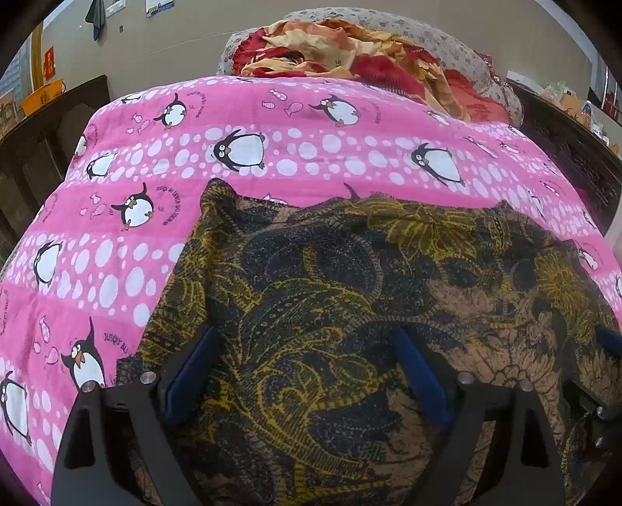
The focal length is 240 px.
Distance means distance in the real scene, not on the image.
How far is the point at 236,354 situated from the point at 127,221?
151mm

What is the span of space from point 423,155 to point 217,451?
273 mm

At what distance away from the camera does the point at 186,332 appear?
101mm

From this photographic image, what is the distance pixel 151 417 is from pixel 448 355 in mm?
130

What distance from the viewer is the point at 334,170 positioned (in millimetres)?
199

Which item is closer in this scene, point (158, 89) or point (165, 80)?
point (158, 89)

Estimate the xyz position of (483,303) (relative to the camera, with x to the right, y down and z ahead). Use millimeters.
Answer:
(114, 27, 122)

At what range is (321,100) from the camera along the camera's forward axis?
0.222 meters

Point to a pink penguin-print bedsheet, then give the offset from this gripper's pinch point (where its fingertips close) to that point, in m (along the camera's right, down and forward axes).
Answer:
(155, 163), offset (-0.159, -0.137, 0.068)

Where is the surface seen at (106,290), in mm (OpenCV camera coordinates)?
(-138, 21, 121)

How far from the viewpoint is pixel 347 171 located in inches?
7.81

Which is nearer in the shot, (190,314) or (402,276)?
(190,314)

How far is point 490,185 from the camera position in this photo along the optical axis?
0.634 ft

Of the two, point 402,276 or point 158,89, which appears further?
point 158,89

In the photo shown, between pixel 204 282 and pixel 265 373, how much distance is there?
0.188 ft

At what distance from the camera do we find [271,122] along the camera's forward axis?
21.3 centimetres

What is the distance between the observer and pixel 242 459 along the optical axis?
0.069m

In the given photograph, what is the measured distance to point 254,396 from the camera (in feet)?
0.292

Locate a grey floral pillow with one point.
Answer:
(446,42)
